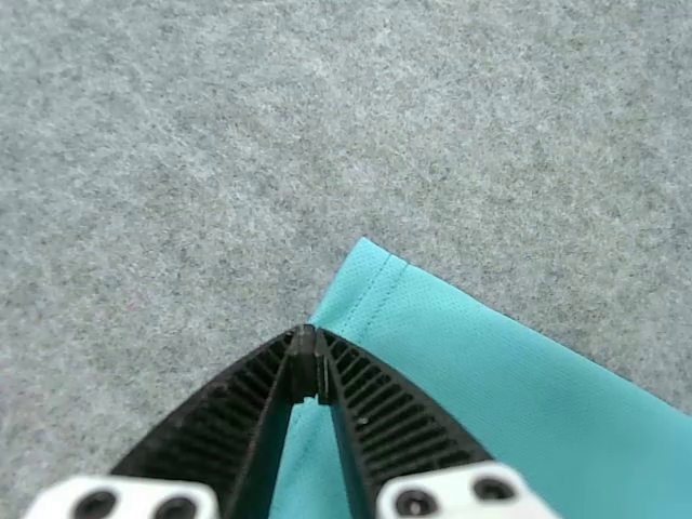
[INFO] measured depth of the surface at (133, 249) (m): 0.164
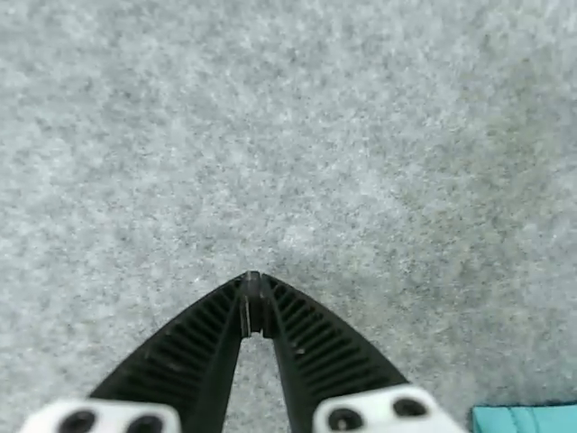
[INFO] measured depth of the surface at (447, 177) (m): 0.127
